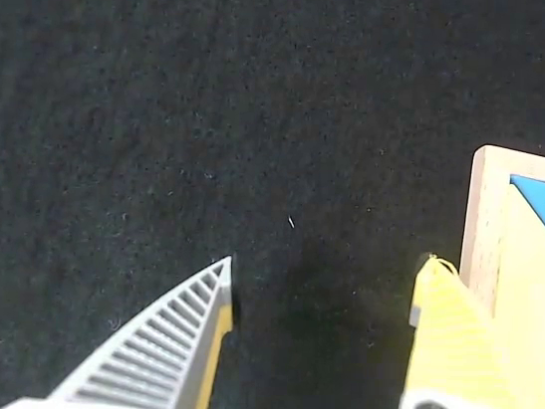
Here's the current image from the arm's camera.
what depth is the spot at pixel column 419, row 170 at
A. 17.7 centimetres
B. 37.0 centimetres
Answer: A
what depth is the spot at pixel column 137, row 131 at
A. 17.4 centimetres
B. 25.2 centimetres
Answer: A
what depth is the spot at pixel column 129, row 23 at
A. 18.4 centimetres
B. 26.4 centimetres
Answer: A
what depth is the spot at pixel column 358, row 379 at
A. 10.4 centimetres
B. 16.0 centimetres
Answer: B
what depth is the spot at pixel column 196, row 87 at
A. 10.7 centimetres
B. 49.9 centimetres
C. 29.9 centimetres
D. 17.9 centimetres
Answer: D
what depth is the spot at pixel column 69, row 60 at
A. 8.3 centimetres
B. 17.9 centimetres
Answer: B
